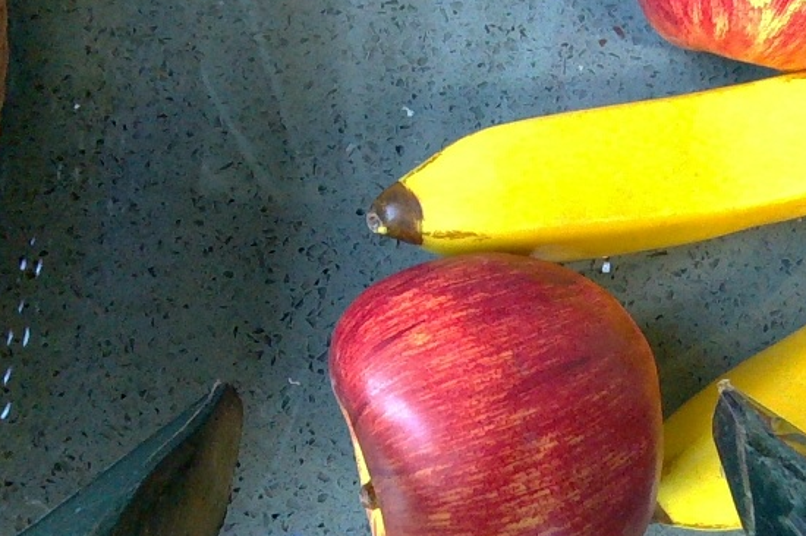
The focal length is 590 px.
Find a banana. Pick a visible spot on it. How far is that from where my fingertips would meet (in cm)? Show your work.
Where the fingertips would meet: pixel (471, 404), depth ~ 10.2 cm
Banana: pixel (663, 172), depth ~ 14.2 cm
Ahead = object depth - fingertip depth = 14.2 - 10.2 = 4.0 cm
Right of the fingertips ~ 5.0 cm
Down from the fingertips ~ -4.8 cm
Straight-line distance = sqrt(ahead**2 + right**2 + down**2) = sqrt(4.0**2 + 5.0**2 + (-4.8)**2) = 8.0 cm
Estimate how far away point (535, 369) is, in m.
0.099
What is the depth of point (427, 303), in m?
0.107
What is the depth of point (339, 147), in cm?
17.4
